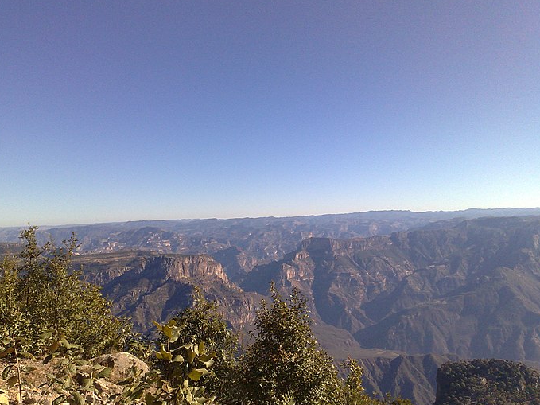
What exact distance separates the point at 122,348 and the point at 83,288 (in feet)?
17.0

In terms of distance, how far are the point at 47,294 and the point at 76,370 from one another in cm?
1884

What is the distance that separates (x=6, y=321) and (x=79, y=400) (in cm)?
1553

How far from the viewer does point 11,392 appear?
9.84m

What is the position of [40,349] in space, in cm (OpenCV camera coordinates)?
(-1014, 655, 1339)

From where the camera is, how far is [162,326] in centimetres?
269

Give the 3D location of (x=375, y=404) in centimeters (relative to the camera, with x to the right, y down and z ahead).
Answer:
(1388, 2668, 3933)

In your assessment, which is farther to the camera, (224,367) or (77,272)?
(77,272)

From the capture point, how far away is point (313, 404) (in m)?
13.4

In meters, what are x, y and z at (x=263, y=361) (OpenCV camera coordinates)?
(-0.31, 7.87, 14.83)

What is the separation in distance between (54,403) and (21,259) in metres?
25.2

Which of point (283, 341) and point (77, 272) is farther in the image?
point (77, 272)

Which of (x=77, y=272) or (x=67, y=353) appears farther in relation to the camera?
(x=77, y=272)

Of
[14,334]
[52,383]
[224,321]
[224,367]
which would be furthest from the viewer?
[224,321]

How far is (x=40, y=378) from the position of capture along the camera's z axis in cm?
1160

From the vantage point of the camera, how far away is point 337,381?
17.1 metres

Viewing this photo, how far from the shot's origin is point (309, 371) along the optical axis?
14.0 meters

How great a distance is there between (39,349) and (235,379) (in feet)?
29.5

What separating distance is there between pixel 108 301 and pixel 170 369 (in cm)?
2269

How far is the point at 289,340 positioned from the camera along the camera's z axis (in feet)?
48.7

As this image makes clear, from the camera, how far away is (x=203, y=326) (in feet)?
64.0

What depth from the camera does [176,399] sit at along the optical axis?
3.09 m

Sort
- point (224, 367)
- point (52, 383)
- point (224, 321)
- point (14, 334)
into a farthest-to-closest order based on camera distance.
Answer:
point (224, 321), point (224, 367), point (14, 334), point (52, 383)
